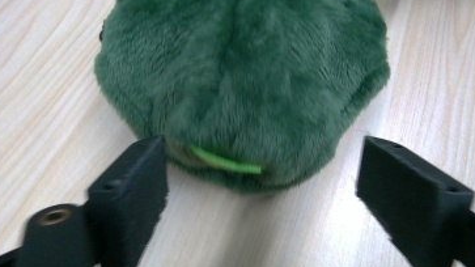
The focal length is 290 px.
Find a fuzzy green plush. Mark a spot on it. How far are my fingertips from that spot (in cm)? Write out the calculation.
Where the fingertips would meet: pixel (262, 155), depth ~ 11.4 cm
Fuzzy green plush: pixel (242, 71), depth ~ 12.2 cm
Ahead = object depth - fingertip depth = 12.2 - 11.4 = 0.8 cm
Right of the fingertips ~ -0.8 cm
Down from the fingertips ~ -3.5 cm
Total distance = sqrt(ahead**2 + right**2 + down**2) = sqrt(0.8**2 + (-0.8)**2 + (-3.5)**2) = 3.7 cm
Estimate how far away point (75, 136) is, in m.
0.178
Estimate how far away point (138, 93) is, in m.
0.135
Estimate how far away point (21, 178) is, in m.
0.167
